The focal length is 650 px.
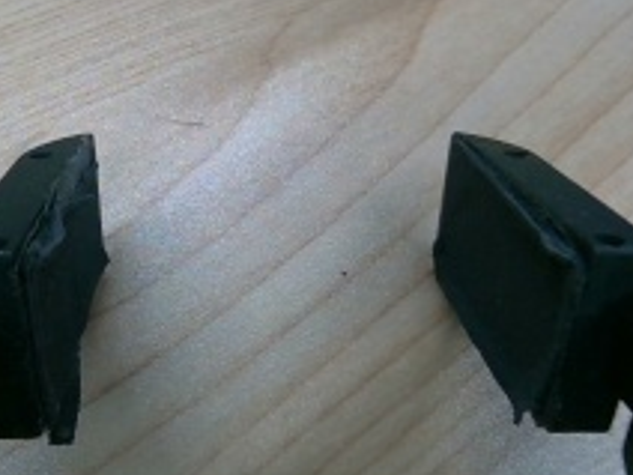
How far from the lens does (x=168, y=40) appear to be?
12.5 centimetres

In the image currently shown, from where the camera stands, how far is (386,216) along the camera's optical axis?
0.116 m

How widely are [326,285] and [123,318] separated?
34 mm

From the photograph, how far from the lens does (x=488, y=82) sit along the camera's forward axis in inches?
5.12

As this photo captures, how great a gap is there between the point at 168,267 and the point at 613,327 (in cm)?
6.5

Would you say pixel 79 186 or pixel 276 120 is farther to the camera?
pixel 276 120

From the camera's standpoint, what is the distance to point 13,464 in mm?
91

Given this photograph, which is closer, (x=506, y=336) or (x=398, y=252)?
(x=506, y=336)

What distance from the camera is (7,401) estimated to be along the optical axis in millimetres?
69

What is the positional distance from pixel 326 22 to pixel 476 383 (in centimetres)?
7.4

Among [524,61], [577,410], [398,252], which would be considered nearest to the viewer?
[577,410]

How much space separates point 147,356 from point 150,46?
62mm

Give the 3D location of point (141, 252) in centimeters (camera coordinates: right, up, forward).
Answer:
(-3.0, -0.3, 10.7)

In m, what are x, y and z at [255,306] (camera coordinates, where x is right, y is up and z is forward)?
(-0.010, -0.011, 0.106)

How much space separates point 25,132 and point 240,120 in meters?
0.040

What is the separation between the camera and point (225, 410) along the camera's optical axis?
0.099 m

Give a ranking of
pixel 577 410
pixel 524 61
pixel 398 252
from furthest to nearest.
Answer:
pixel 524 61 > pixel 398 252 > pixel 577 410

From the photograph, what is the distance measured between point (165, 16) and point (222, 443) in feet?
0.272

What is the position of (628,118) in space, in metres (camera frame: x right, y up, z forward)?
(0.059, 0.023, 0.131)

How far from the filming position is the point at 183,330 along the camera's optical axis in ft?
0.337

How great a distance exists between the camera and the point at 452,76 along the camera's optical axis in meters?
0.130

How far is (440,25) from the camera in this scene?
134 millimetres

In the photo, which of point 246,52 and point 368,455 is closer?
point 368,455
